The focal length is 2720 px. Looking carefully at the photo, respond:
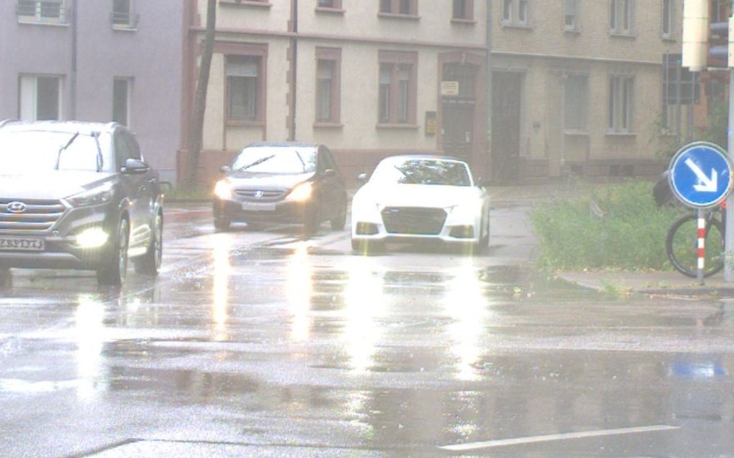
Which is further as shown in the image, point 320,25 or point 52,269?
point 320,25

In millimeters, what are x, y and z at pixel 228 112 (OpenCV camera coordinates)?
(-3467, -2871, 67786)

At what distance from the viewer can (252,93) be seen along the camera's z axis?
74608 millimetres

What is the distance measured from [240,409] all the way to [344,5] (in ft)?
213

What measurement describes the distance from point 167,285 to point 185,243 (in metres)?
2.96

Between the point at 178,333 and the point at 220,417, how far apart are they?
524 cm

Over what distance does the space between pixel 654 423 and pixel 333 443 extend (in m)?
15.3

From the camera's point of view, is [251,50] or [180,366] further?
[251,50]

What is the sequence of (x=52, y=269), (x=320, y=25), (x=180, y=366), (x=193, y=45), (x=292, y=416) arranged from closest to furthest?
(x=292, y=416)
(x=180, y=366)
(x=52, y=269)
(x=193, y=45)
(x=320, y=25)

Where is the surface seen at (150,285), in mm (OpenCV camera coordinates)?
(-2147, 558, 27007)

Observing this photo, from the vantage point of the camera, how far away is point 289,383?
1508 centimetres

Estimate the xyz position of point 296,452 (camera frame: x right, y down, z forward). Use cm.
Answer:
(-32, 100, 1226)

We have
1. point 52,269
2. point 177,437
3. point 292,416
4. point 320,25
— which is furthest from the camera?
point 320,25

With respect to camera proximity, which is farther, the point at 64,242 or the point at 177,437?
the point at 64,242

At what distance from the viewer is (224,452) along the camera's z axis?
1197 cm

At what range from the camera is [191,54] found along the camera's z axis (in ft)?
237

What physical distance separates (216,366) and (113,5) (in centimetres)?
5380

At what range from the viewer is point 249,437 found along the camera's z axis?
12.6 m

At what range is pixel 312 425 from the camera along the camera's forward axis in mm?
13362

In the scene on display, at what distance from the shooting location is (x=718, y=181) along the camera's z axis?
27.6 metres

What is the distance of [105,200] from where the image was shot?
87.3 ft

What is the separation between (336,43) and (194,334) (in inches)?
2339

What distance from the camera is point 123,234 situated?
26619 mm
